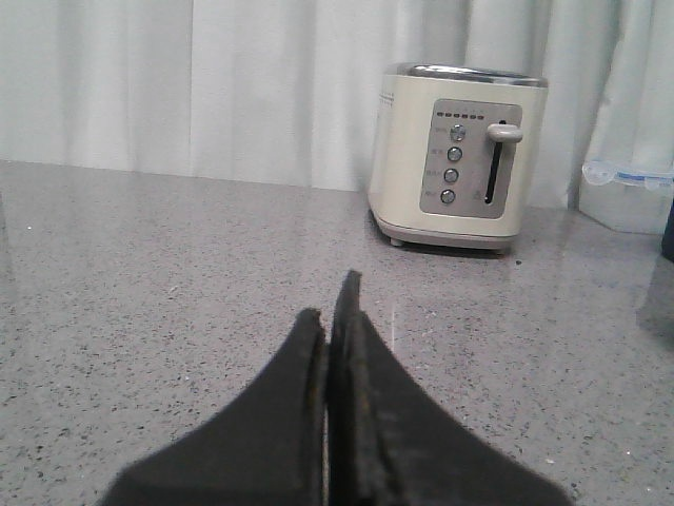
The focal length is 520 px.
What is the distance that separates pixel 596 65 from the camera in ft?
2.40

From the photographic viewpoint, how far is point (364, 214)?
0.66 m

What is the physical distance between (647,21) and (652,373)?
54.5cm

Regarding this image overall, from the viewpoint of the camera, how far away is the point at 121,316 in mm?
354

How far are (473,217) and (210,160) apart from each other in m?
0.42

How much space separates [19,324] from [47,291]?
0.164 feet

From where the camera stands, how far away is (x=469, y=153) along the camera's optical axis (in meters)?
0.49

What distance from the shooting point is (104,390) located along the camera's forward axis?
0.907ft

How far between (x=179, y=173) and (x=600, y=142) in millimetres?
611

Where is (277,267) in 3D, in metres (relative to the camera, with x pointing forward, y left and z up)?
(0.461, 0.053, -0.032)

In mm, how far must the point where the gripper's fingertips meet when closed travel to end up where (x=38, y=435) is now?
195

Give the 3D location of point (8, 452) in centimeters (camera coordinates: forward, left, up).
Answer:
(22.9, 14.4, -9.7)

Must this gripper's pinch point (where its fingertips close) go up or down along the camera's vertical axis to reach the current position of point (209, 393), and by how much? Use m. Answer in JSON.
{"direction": "down", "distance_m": 0.054}

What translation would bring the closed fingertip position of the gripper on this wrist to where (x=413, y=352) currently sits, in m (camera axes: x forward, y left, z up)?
(0.221, -0.050, -0.045)

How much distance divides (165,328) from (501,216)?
0.33 metres

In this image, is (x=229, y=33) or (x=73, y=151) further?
(x=73, y=151)

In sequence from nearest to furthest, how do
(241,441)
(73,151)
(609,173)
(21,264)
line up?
(241,441)
(21,264)
(609,173)
(73,151)

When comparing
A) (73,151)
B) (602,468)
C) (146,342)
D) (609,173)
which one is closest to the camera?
(602,468)

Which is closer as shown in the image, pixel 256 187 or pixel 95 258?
pixel 95 258

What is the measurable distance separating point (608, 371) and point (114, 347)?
0.31 m

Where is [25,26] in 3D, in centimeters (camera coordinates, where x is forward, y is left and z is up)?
(70.5, 42.0, 27.5)

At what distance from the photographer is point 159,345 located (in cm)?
32.3

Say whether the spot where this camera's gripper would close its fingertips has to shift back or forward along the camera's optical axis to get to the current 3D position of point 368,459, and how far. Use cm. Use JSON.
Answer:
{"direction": "back", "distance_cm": 5.6}

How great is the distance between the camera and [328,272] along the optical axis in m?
0.46

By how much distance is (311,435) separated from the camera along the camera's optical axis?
0.07m

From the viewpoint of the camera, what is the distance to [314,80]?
0.73m

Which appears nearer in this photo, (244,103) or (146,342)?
(146,342)
